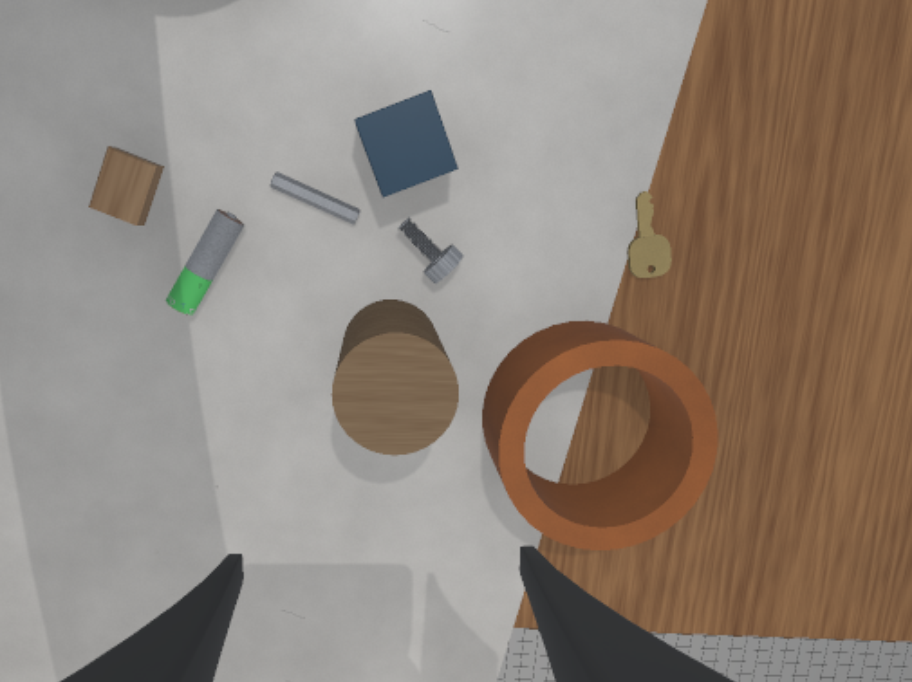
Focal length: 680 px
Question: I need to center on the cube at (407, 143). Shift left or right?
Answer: right

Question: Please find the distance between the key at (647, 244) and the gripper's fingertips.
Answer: 23.8 cm

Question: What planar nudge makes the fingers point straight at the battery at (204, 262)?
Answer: left by 8.0 cm, then up by 5.0 cm

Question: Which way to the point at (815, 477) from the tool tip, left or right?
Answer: right

